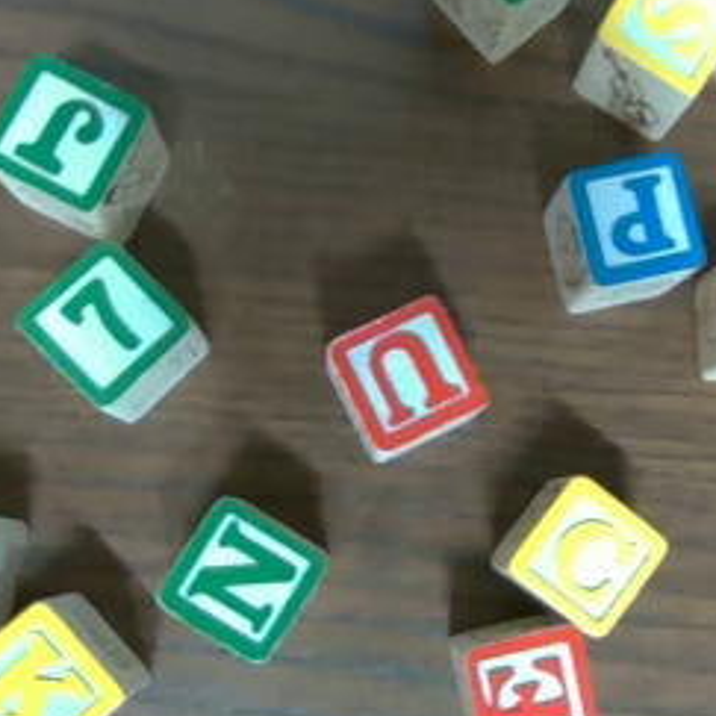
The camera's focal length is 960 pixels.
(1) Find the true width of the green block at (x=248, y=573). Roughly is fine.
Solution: 3 centimeters
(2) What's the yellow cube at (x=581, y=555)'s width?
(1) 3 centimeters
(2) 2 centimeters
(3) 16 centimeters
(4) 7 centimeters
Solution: 1
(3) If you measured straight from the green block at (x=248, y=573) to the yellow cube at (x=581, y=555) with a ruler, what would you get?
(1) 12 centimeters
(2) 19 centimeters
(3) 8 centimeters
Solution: 3
